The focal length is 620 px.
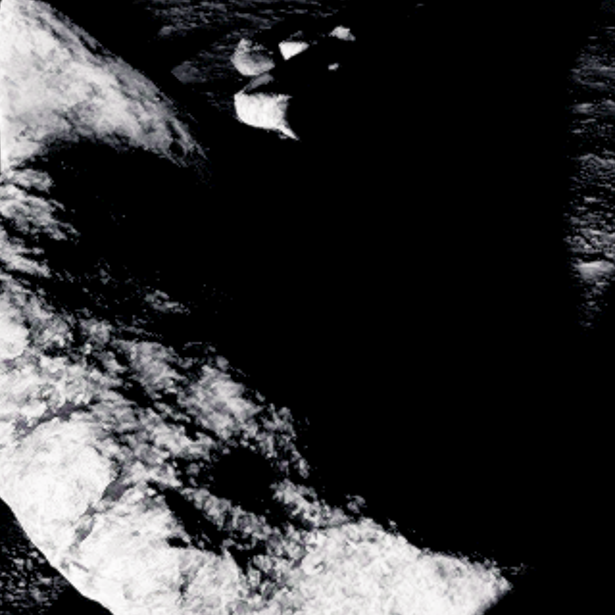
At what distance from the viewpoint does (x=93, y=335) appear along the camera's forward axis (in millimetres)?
2347

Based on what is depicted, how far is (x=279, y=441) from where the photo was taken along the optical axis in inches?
98.1

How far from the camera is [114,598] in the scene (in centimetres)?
216

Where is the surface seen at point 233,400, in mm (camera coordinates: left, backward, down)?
(264, -2388, 374)

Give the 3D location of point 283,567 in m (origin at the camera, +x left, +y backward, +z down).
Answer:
(0.09, -2.39, 1.05)

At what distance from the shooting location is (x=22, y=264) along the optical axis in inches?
92.9

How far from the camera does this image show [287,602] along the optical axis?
238cm

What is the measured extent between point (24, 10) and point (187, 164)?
0.84 m

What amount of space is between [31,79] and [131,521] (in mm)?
1867

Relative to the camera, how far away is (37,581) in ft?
10.4

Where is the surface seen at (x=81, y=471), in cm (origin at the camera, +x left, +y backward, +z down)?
(73, -213, 56)

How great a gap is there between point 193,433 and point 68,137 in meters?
1.36

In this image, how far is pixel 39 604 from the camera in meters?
3.07

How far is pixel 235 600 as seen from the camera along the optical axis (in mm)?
2284

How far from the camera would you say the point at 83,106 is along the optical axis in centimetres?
291

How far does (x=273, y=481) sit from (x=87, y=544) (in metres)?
0.69
